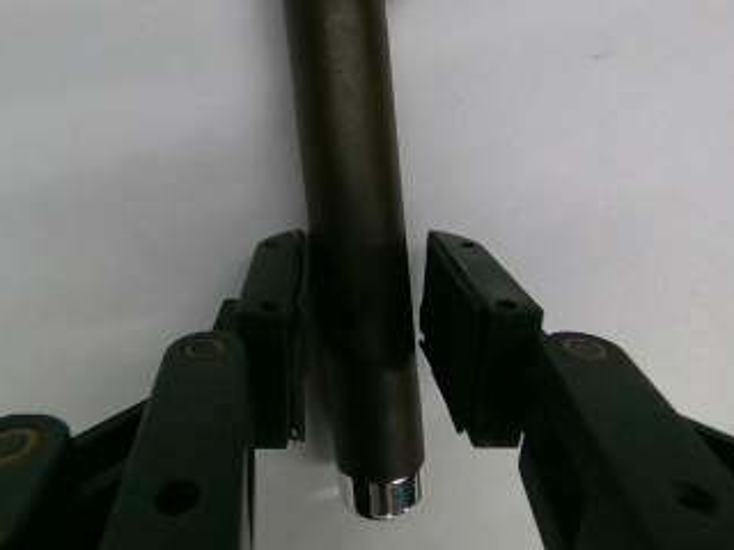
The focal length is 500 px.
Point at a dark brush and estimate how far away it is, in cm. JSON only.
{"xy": [352, 230], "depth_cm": 8.3}
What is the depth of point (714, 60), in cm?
11.9
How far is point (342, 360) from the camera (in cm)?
8.8
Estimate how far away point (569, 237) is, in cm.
12.0
